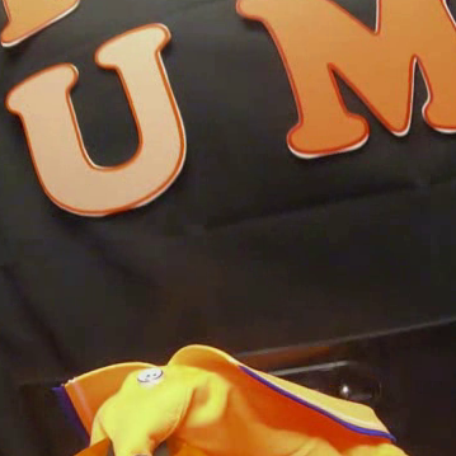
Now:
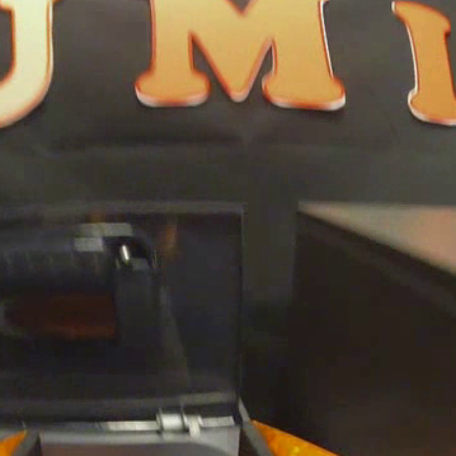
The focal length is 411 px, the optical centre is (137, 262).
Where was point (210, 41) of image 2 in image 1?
[352, 70]
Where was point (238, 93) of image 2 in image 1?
[399, 126]
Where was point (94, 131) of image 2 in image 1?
[249, 197]
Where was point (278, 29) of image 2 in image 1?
[417, 42]
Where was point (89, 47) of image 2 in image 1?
[219, 99]
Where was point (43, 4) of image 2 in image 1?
[150, 56]
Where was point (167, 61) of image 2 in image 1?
[313, 102]
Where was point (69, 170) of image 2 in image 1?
[238, 248]
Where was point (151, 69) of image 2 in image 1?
[299, 114]
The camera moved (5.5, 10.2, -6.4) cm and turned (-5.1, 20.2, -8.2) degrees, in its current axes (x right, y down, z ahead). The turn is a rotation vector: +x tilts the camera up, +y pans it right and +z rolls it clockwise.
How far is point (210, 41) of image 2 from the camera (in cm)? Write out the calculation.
In image 1: (352, 70)
Lens distortion: too large to triangulate
Depth ≈ 58.7 cm
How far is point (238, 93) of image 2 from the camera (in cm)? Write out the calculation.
In image 1: (399, 126)
Lens distortion: too large to triangulate
Depth ≈ 60.9 cm
